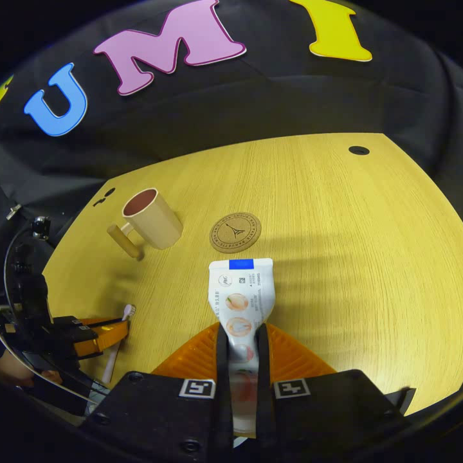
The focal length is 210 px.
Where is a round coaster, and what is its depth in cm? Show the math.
Position in the image: (235, 230)
Opposite edges: (210, 240), (260, 224)
Size in pixels = √((260 - 210)² + (240 - 224)²) = 52 px
True size ≈ 8.9 cm
Distance from the camera = focal length · true size / size in pixels = 210 · 8.9 / 52 = 35.9 cm
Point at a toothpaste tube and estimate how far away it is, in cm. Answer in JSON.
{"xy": [241, 277], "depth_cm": 13.6}
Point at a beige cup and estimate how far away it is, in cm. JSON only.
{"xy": [150, 216], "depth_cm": 31.4}
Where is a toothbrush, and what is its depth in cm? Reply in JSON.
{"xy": [129, 309], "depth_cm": 28.3}
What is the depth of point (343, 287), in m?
0.23
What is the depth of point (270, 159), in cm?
47.8
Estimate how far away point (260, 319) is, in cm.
12.2
